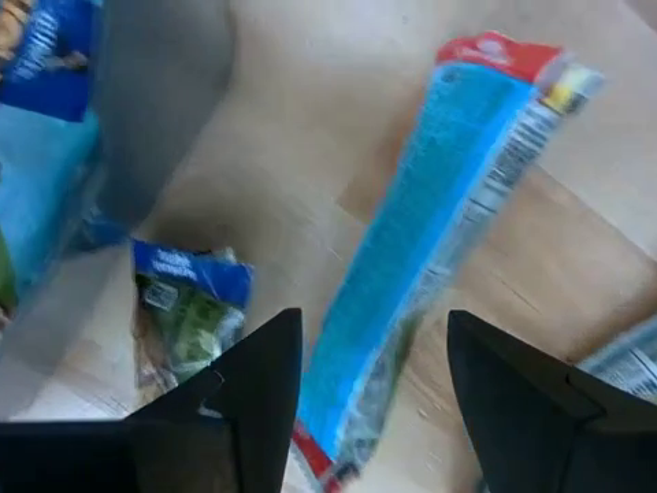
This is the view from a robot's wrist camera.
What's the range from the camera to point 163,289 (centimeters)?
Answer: 12.9
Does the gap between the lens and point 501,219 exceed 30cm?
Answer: nope
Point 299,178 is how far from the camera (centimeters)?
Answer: 13.0
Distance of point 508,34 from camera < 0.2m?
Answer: yep
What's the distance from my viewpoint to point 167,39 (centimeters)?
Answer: 11.8
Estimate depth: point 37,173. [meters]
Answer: 0.108
